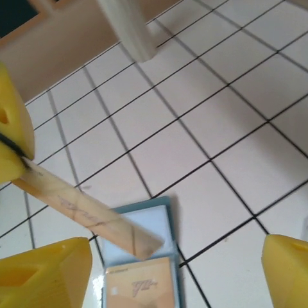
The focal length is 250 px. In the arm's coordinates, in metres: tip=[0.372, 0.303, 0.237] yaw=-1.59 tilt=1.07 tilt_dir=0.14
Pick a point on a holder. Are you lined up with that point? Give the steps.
Holder: pixel (158, 215)
Going straight down, the gripper lands at: (236, 297)
Error right in the image ≈ -0.083 m
Error up in the image ≈ 0.094 m
Image right, in the arm's axes = (cos(yaw), sin(yaw)) = (cos(-1.59), sin(-1.59)) = (-0.019, -1.000)
Image up, in the arm's axes = (-sin(yaw), cos(yaw)) = (1.000, -0.019)
Move = error right * image right + error up * image up = -0.083 * (-0.019, -1.000) + 0.094 * (1.000, -0.019) = (0.096, 0.081) m
Target = tip + move = (0.372, 0.303) + (0.096, 0.081) = (0.468, 0.384) m
Length of the move = sqrt(0.096^2 + 0.081^2) = 0.126 m
Lined up (within 0.02 m)? 0.126 >= 0.02, so no
